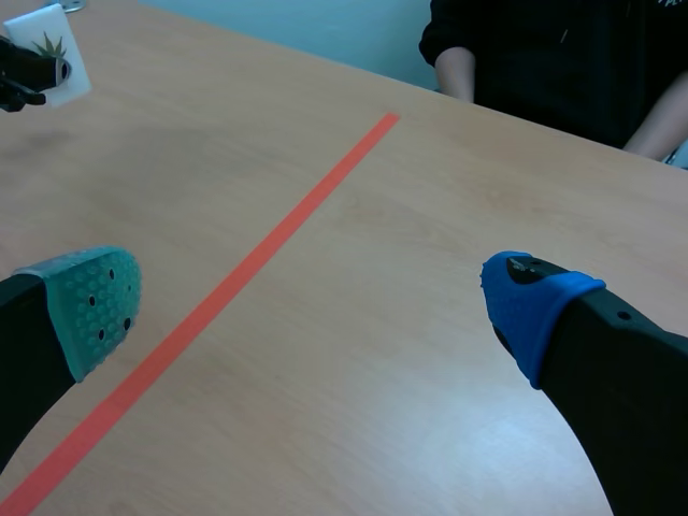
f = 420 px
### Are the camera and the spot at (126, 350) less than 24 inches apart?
Yes.

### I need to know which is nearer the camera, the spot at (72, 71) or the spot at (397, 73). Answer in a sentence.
The spot at (72, 71) is closer to the camera.

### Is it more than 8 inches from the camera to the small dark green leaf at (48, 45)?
Yes.

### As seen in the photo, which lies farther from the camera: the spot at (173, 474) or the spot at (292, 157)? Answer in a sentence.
The spot at (292, 157) is the farther one.

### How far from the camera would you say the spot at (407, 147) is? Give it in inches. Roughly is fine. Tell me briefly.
Roughly 21 inches from the viewpoint.

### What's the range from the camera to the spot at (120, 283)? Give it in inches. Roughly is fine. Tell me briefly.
Close to 4 inches.

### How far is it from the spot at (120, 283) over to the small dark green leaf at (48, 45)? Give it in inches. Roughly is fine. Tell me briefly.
18 inches

